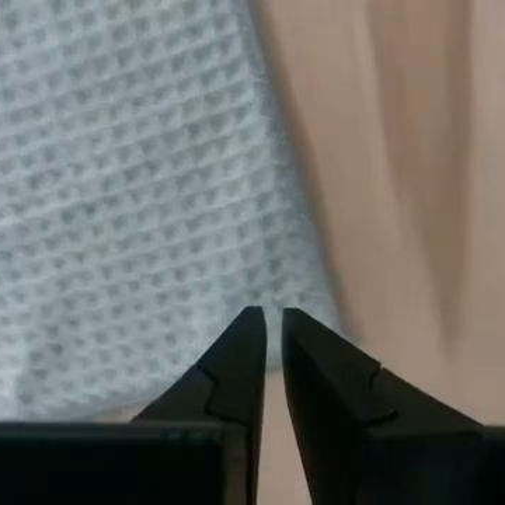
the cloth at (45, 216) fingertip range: 8.9 cm
